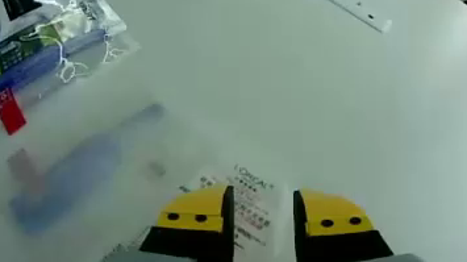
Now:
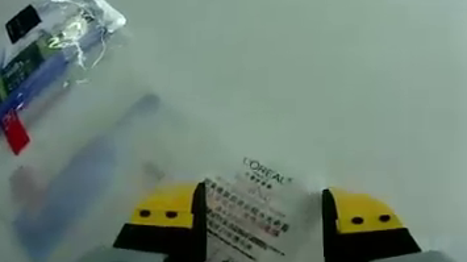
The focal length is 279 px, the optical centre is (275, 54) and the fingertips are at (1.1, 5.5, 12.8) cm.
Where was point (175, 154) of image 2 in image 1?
[176, 157]
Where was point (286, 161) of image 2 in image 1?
[270, 172]
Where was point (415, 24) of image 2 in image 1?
[370, 79]
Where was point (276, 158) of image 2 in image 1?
[262, 168]
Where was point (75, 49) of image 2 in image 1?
[76, 44]
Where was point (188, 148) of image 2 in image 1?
[188, 152]
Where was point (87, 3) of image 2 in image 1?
[89, 1]
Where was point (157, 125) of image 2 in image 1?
[160, 131]
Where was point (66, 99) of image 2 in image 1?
[66, 90]
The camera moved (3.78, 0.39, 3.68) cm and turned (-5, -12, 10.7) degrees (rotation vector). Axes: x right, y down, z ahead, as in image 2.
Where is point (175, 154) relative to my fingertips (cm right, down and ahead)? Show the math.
In image 1: (176, 157)
Lens distortion: noticeable, but triangulation still works here
With the camera's turn undone = (176, 157) rotated by (5, 12, -10.7) degrees = (256, 137)
Disparity in x = 256 - 175 = 81 px
Pixels from centre = 256 - 275 = -19 px
Depth = (focal length × move right - pixels from centre × move ahead) / disparity = (279 × 3.78 - (-19) × 3.68) / 81 = (1054.62 - (-69.92)) / 81 = 1124.54 / 81 = 13.9 cm
Right of the camera ≈ -5.4 cm
Down from the camera ≈ 5.4 cm
Offset = (right, down, depth) - fingertips = (-5.4, 5.4, 13.9) - (1.1, 5.5, 12.8) = (-6.5, -0.1, 1.1) cm
If I closed now, would that point be between the fingertips? no
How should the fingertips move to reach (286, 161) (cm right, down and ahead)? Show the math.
In image 1: (270, 172)
Lens distortion: small
With the camera's turn undone = (270, 172) rotated by (5, 12, -10.7) degrees = (348, 140)
Disparity in x = 348 - 286 = 62 px
Pixels from centre = 348 - 275 = 73 px
Depth = (focal length × move right - pixels from centre × move ahead) / disparity = (279 × 3.78 - 73 × 3.68) / 62 = (1054.62 - 268.64) / 62 = 785.98 / 62 = 12.7 cm
Right of the camera ≈ 0.5 cm
Down from the camera ≈ 5.1 cm
Offset = (right, down, depth) - fingertips = (0.5, 5.1, 12.7) - (1.1, 5.5, 12.8) = (-0.6, -0.4, -0.1) cm
If I closed now, would that point be between the fingertips? yes
